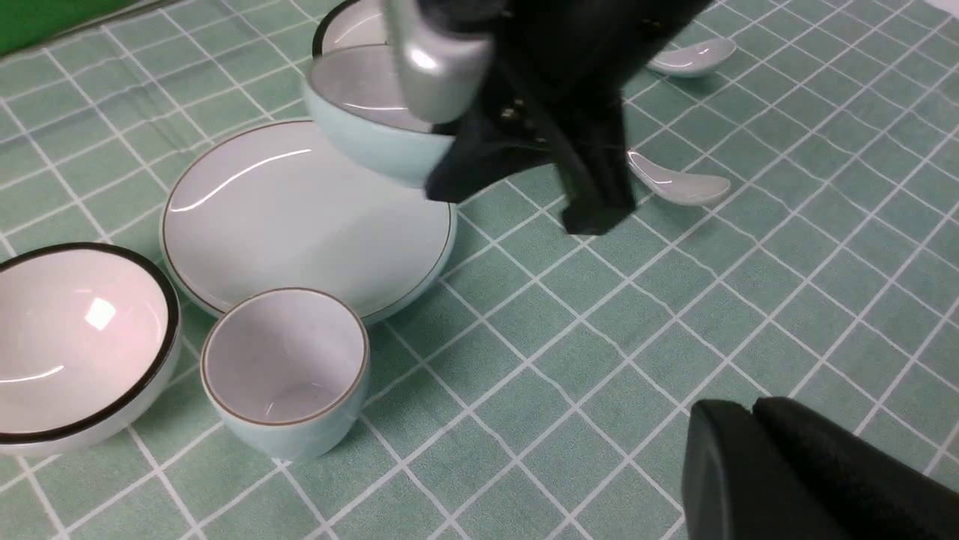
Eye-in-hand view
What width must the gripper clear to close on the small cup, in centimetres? 7.7
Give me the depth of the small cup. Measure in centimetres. 36.4
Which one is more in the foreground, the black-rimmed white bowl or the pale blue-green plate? black-rimmed white bowl
